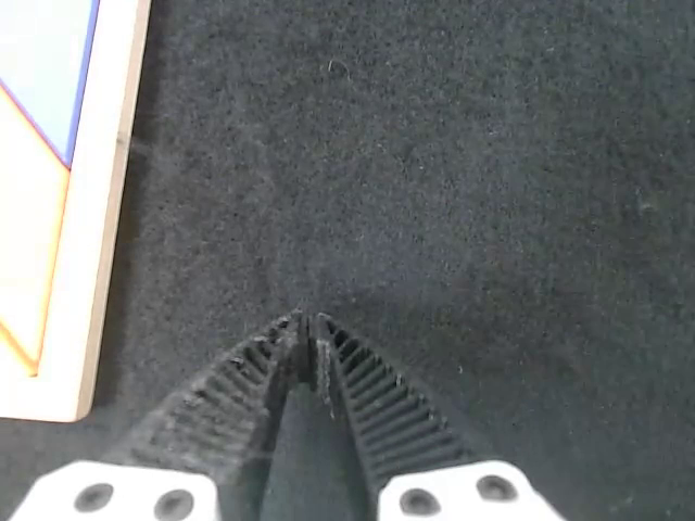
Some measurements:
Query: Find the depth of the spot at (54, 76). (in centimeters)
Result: 14.7 centimeters
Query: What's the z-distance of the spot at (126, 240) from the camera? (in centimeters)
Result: 15.2 centimeters
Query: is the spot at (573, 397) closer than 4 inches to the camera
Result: no
